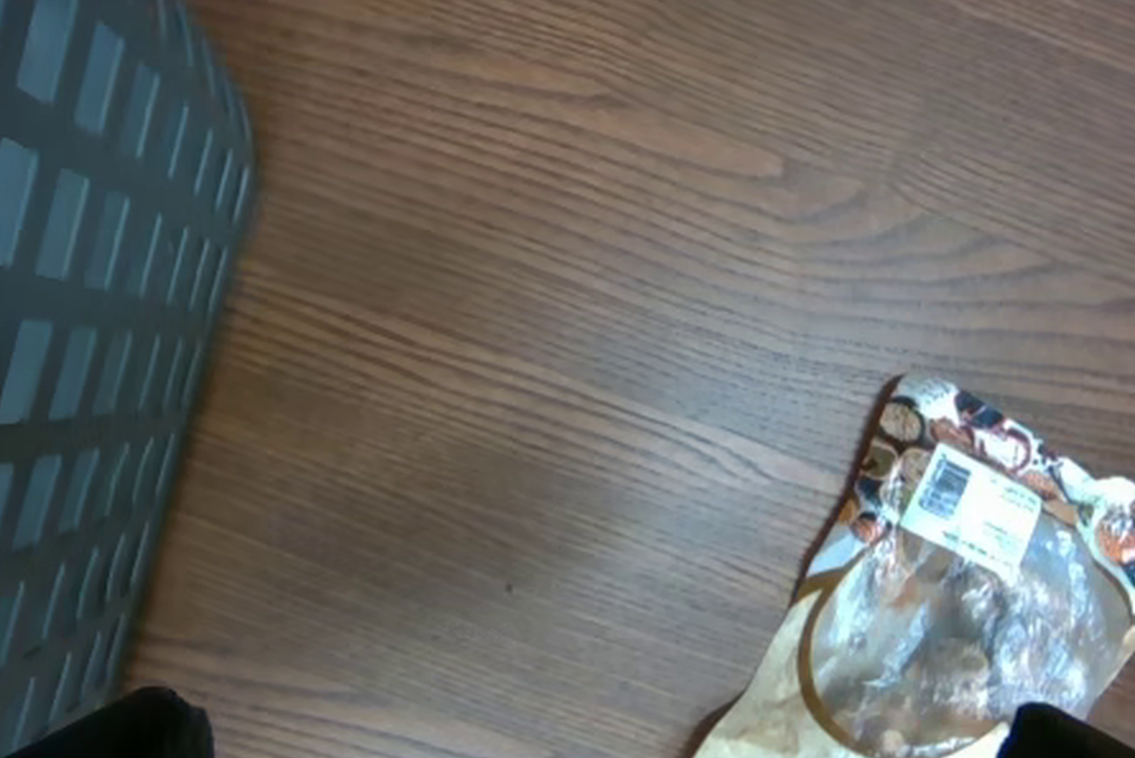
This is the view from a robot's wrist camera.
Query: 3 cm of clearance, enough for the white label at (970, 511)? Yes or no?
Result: no
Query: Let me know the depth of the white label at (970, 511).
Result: 34.7 cm
